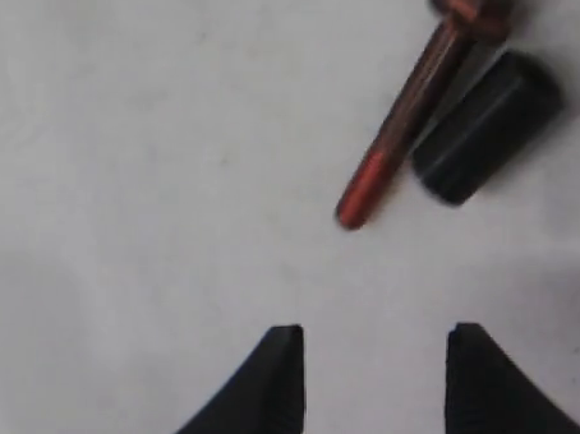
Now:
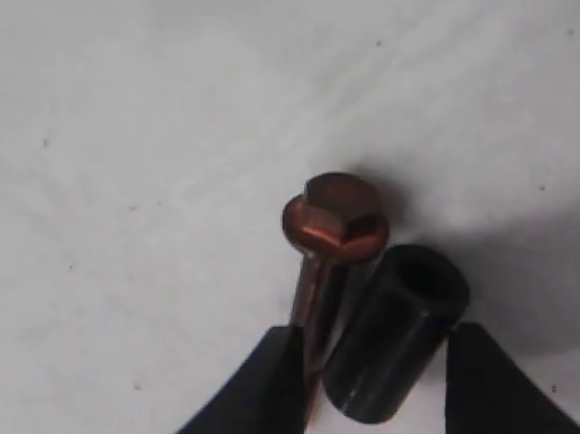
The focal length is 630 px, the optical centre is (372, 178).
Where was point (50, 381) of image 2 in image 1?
[125, 187]
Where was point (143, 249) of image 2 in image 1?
[246, 75]
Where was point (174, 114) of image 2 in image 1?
out of view
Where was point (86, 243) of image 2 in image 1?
[195, 62]
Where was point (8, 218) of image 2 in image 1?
[128, 30]
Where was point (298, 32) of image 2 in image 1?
out of view
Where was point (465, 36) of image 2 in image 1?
out of view
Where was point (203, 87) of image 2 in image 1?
out of view
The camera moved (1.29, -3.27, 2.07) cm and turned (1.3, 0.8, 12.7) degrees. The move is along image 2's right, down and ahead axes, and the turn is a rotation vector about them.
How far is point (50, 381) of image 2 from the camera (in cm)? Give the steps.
Same point in image 1: (125, 187)
Lens distortion: small
Corrected for the turn = (125, 187) rotated by (-1.3, -0.8, -12.7) degrees = (124, 257)
Shift in y = 257 - 381 = -124 px
Pixels from centre = 257 - 178 = 79 px
Depth = (focal length × move down - pixels from centre × move ahead) / shift = (630 × (-3.27) - 79 × 2.07) / (-124) = (-2060.1 - 163.53) / (-124) = -2223.63 / (-124) = 17.9 cm
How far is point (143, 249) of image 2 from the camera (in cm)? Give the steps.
Same point in image 1: (246, 75)
Lens distortion: small
Corrected for the turn = (246, 75) rotated by (-1.3, -0.8, -12.7) degrees = (219, 120)
Shift in y = 120 - 249 = -129 px
Pixels from centre = 120 - 178 = -58 px
Depth = (focal length × move down - pixels from centre × move ahead) / shift = (630 × (-3.27) - (-58) × 2.07) / (-129) = (-2060.1 - (-120.06)) / (-129) = -1940.04 / (-129) = 15.0 cm
